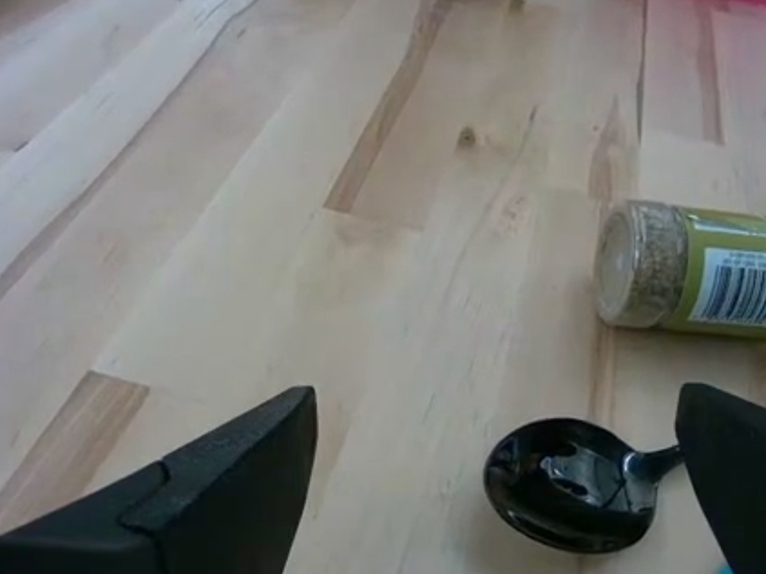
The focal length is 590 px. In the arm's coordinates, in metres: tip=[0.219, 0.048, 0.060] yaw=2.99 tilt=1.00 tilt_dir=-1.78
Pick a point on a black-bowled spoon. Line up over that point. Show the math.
Black-bowled spoon: at (573, 486)
Going straight down, the gripper lands at: (456, 531)
Error right in the image ≈ 0.029 m
Error up in the image ≈ 0.005 m
Image right, in the arm's axes = (cos(yaw), sin(yaw)) = (cos(2.99), sin(2.99)) = (-0.989, 0.151)
Image up, in the arm's axes = (-sin(yaw), cos(yaw)) = (-0.151, -0.989)
Move = error right × image right + error up × image up = 0.029 × (-0.989, 0.151) + 0.005 × (-0.151, -0.989) = (-0.029, -0.001) m
New position = tip + move = (0.219, 0.048) + (-0.029, -0.001) = (0.190, 0.047) m
Length of the move = √((-0.029)² + (-0.001)²) = 0.029 m
Lined up before moving (within 0.02 m)? 0.029 ≥ 0.02, so no
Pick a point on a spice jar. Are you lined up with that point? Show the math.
Spice jar: at (759, 272)
Going straight down, the gripper lands at: (456, 531)
Error right in the image ≈ 0.096 m
Error up in the image ≈ 0.073 m
Image right, in the arm's axes = (cos(yaw), sin(yaw)) = (cos(2.99), sin(2.99)) = (-0.989, 0.151)
Image up, in the arm's axes = (-sin(yaw), cos(yaw)) = (-0.151, -0.989)
Move = error right × image right + error up × image up = 0.096 × (-0.989, 0.151) + 0.073 × (-0.151, -0.989) = (-0.106, -0.058) m
New position = tip + move = (0.219, 0.048) + (-0.106, -0.058) = (0.113, -0.010) m
Length of the move = √((-0.106)² + (-0.058)²) = 0.121 m
Lined up (within 0.02 m)? 0.121 ≥ 0.02, so no
